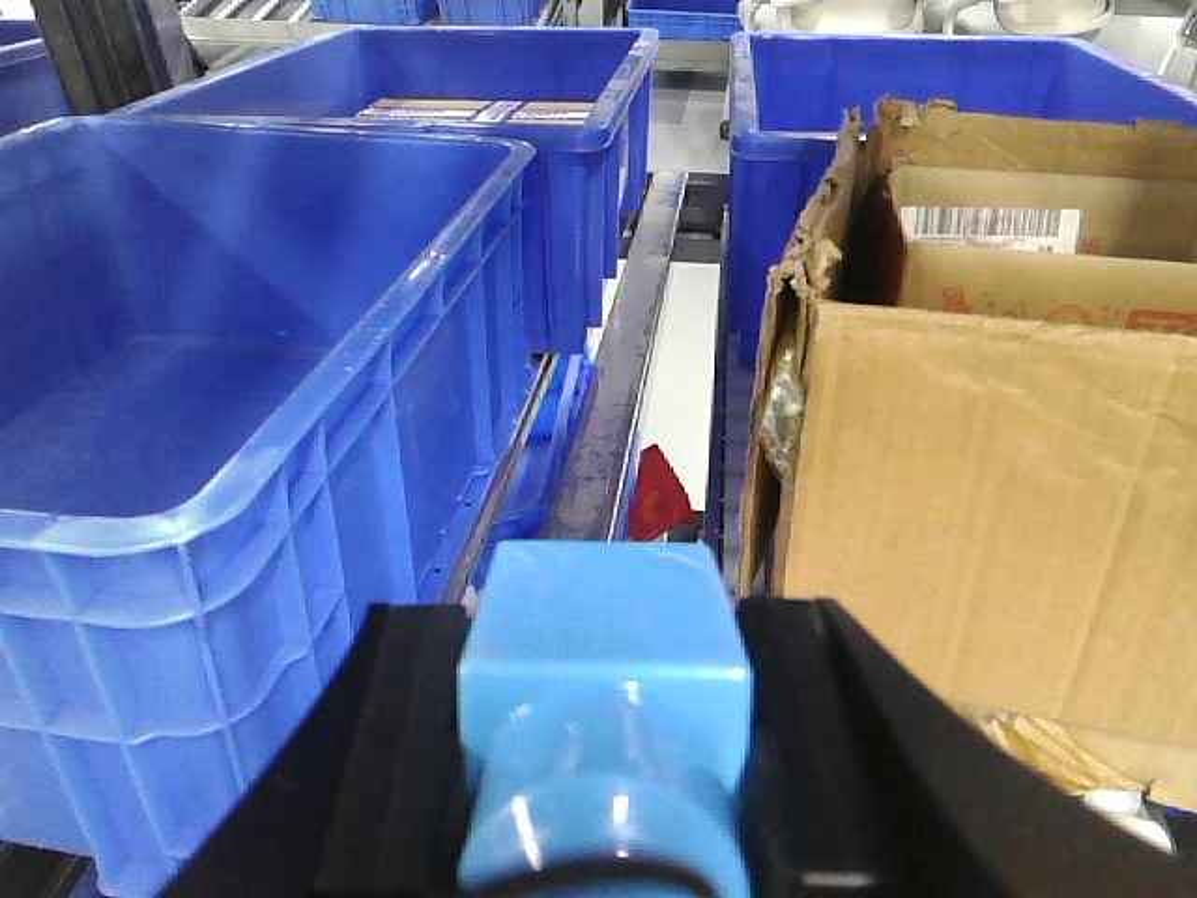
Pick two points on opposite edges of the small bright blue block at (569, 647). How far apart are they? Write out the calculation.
True span ≈ 2.8 cm
Endpoints: (473, 634), (749, 672)
Span in pixels = sqrt((749 - 473)^2 + (672 - 634)^2) = 279 px
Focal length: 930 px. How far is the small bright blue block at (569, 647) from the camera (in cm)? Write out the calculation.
Distance from the camera = focal length * true span / span in pixels = 930 * 2.8 / 279 = 9.3 cm
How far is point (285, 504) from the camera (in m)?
0.28
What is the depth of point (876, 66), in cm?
103.1
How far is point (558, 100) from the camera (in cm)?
105.0
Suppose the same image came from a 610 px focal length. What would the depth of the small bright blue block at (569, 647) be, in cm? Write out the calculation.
Distance from the camera = focal length * true span / span in pixels = 610 * 2.8 / 279 = 6.1 cm
